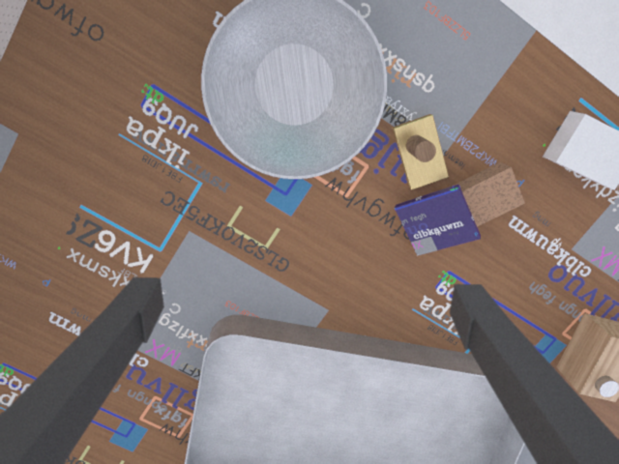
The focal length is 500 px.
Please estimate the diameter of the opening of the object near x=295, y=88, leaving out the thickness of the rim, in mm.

164

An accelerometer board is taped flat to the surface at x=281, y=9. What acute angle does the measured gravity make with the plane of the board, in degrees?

43

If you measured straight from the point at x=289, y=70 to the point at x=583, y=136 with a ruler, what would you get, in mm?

304

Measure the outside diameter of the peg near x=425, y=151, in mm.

21

